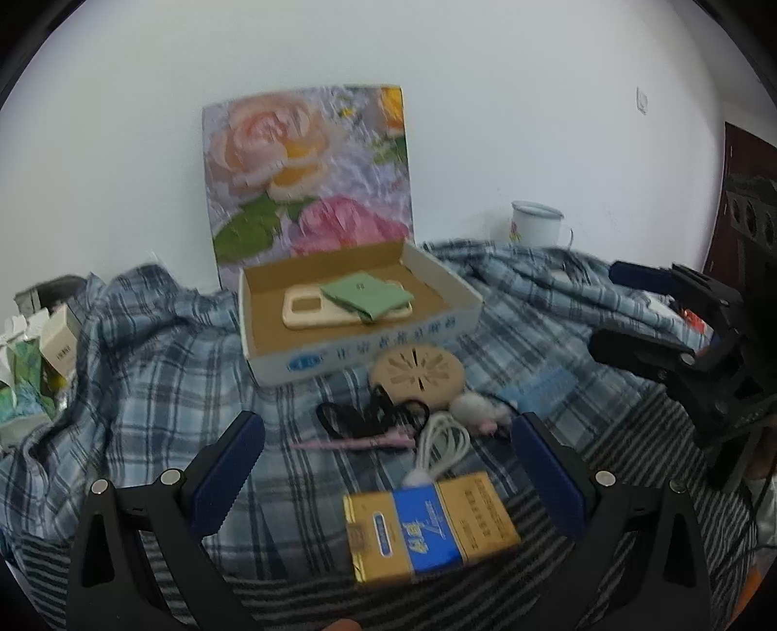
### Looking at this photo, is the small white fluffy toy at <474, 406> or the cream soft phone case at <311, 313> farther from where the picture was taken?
The cream soft phone case

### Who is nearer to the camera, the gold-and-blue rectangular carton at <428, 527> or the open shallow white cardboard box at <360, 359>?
The gold-and-blue rectangular carton

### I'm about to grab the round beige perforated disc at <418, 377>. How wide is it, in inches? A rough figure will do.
Roughly 3 inches

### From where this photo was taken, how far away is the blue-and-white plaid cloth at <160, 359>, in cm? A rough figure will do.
Roughly 24 centimetres

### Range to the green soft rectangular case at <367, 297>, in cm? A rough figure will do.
Roughly 33 centimetres

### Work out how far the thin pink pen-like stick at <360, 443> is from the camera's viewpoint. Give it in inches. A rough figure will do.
Roughly 7 inches

